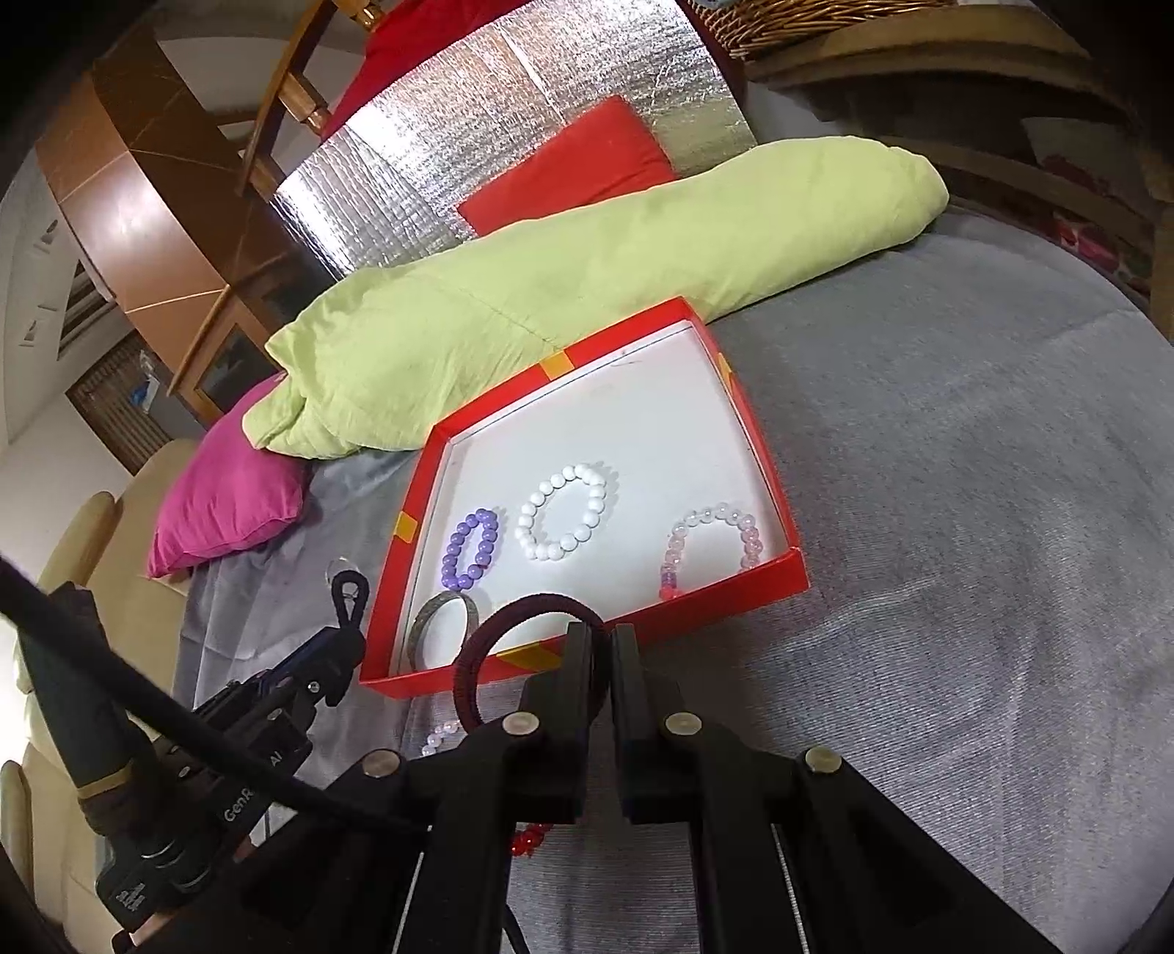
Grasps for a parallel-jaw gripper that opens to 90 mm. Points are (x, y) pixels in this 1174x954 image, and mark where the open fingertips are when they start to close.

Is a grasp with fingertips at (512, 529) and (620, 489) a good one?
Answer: Yes

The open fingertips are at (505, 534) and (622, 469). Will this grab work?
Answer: Yes

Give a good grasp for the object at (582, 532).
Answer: [[511, 561], [614, 467]]

